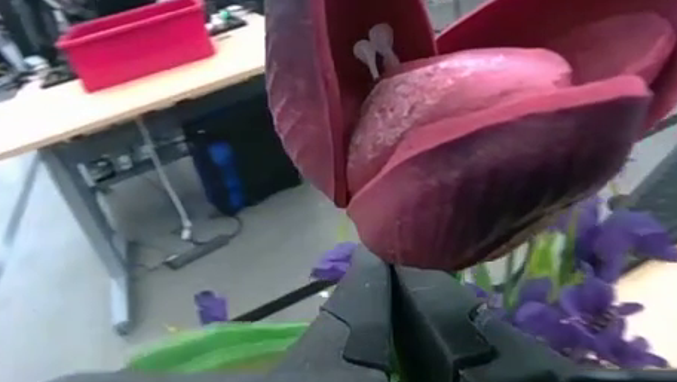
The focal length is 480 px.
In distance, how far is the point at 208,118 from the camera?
224.8 centimetres

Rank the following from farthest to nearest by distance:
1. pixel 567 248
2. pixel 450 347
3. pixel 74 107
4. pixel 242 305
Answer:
pixel 242 305, pixel 74 107, pixel 567 248, pixel 450 347

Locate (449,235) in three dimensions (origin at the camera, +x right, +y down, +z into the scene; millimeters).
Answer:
(16, 6, 70)

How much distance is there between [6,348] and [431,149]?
2.555 metres

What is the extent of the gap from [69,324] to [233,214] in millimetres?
891

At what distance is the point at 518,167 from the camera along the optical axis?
63 mm

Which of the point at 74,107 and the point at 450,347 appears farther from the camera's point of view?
the point at 74,107

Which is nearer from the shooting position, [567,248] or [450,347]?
[450,347]

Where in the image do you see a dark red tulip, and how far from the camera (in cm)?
(483, 82), 7.0 cm

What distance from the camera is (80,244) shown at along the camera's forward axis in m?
2.616

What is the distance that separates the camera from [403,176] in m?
0.070

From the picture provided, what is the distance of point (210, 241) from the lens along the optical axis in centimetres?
233.3

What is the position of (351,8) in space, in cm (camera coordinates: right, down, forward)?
(0.2, -3.3, 8.6)

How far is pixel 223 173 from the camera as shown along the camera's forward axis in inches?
93.01

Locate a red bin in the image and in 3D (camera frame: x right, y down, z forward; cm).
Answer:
(138,39), at (-73.2, -55.6, 175.4)

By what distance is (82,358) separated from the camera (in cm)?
191.5

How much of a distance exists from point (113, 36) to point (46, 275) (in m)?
1.406

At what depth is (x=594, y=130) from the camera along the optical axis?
2.36 inches

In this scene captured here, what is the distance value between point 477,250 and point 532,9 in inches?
1.87
